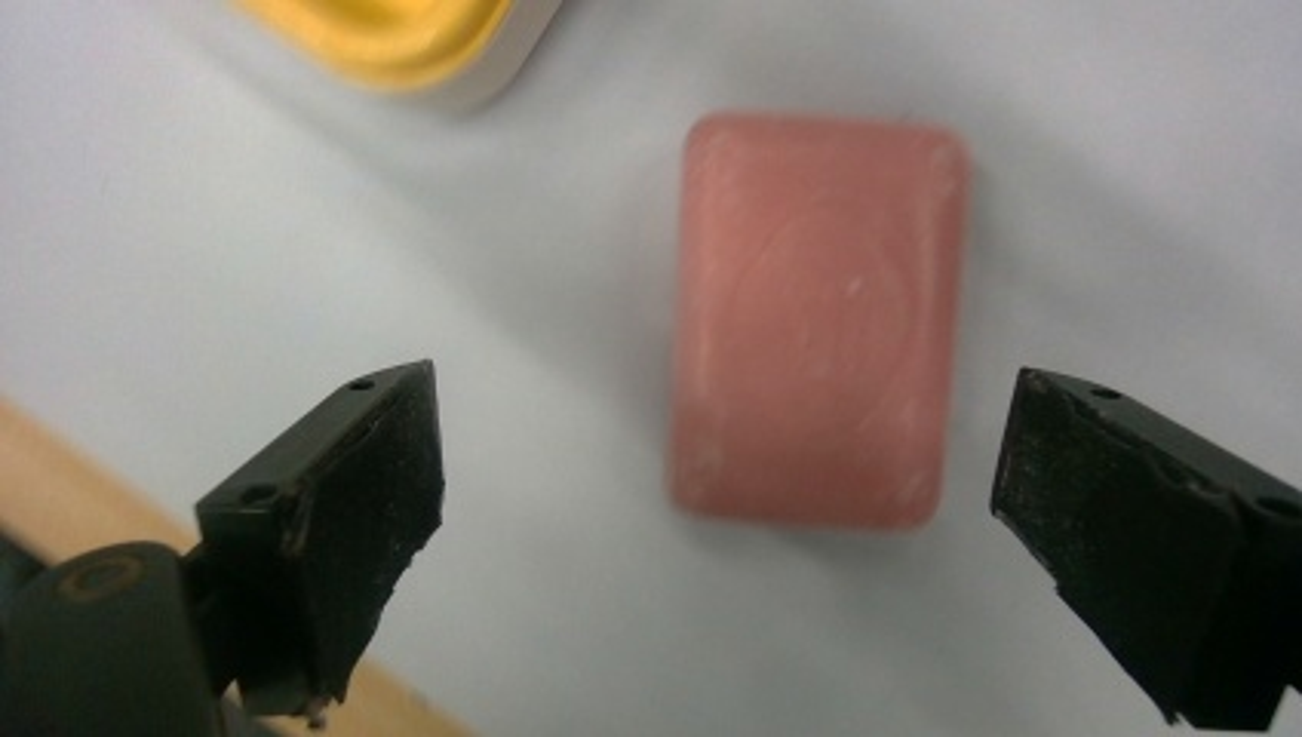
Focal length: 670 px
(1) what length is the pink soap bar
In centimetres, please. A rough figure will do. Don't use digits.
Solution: Eight centimetres.
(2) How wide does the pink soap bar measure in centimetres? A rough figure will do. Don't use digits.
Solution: Five centimetres.
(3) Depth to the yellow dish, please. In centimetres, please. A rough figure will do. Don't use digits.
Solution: Twelve centimetres.
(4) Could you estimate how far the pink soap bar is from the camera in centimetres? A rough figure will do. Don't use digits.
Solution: Twelve centimetres.
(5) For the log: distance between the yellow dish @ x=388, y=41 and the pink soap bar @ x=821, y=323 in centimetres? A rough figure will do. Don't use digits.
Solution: Nine centimetres.
